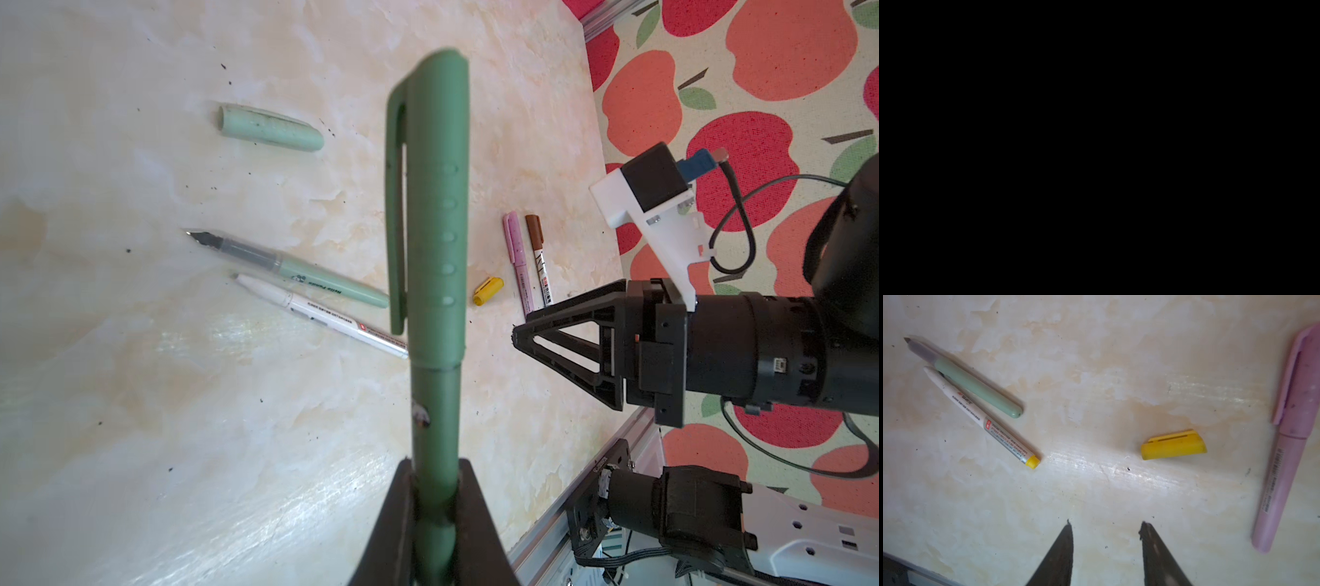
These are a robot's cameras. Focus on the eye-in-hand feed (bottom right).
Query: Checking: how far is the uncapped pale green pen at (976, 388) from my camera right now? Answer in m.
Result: I'd estimate 0.148 m.
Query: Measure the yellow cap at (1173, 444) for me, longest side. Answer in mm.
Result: It comes to about 40 mm.
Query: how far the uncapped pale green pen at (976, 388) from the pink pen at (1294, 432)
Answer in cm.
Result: Estimated: 22.1 cm.
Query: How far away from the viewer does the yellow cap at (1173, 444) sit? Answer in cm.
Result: It's roughly 12.2 cm from the lens.
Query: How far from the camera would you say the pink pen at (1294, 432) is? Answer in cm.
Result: Depth: 10.3 cm.
